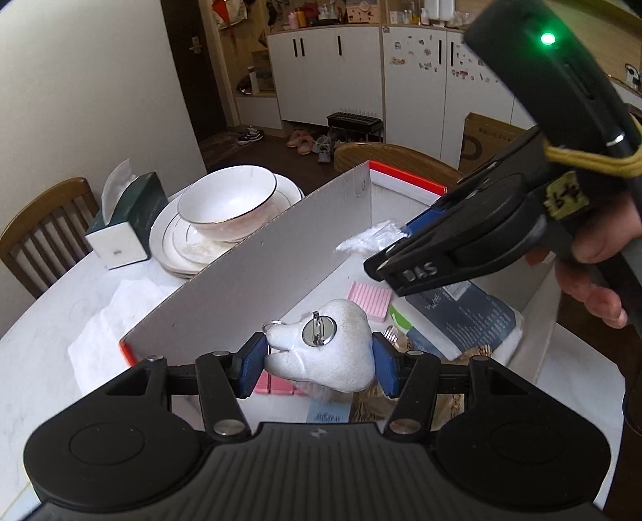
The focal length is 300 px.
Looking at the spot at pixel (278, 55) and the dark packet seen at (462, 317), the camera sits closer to the dark packet seen at (462, 317).
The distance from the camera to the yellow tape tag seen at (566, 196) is 70 mm.
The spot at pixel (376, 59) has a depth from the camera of 1509 mm.
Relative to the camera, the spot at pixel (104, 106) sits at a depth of 739 mm.
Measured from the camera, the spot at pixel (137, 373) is 81 mm away.
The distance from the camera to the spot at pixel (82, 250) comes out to 854 mm.
